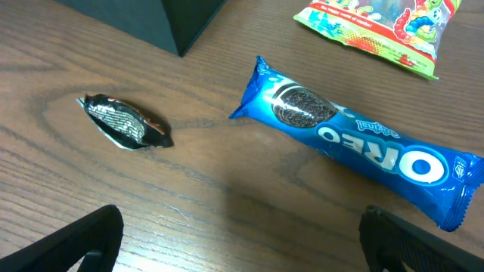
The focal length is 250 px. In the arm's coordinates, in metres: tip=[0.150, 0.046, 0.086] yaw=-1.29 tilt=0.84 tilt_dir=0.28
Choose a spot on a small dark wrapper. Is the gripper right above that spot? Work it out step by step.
Small dark wrapper: pixel (133, 132)
Spot straight below the gripper: (239, 233)
Offset right in the image ~ -0.083 m
Offset up in the image ~ 0.071 m
Image right, in the arm's axes = (cos(yaw), sin(yaw)) = (cos(-1.29), sin(-1.29)) = (0.277, -0.961)
Image up, in the arm's axes = (-sin(yaw), cos(yaw)) = (0.961, 0.277)
Move = offset right * image right + offset up * image up = -0.083 * (0.277, -0.961) + 0.071 * (0.961, 0.277) = (0.045, 0.099) m
Target = tip + move = (0.150, 0.046) + (0.045, 0.099) = (0.195, 0.145) m
Distance to move = sqrt(0.045**2 + 0.099**2) = 0.109 m
Lined up (within 0.02 m)? 0.109 >= 0.02, so no
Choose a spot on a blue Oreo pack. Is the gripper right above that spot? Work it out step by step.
Blue Oreo pack: pixel (432, 173)
Spot straight below the gripper: (239, 233)
Offset right in the image ~ 0.129 m
Offset up in the image ~ 0.036 m
Image right, in the arm's axes = (cos(yaw), sin(yaw)) = (cos(-1.29), sin(-1.29)) = (0.277, -0.961)
Image up, in the arm's axes = (-sin(yaw), cos(yaw)) = (0.961, 0.277)
Move = offset right * image right + offset up * image up = 0.129 * (0.277, -0.961) + 0.036 * (0.961, 0.277) = (0.070, -0.114) m
Target = tip + move = (0.150, 0.046) + (0.070, -0.114) = (0.220, -0.068) m
Distance to move = sqrt(0.070**2 + (-0.114)**2) = 0.134 m
Lined up (within 0.02 m)? 0.134 >= 0.02, so no
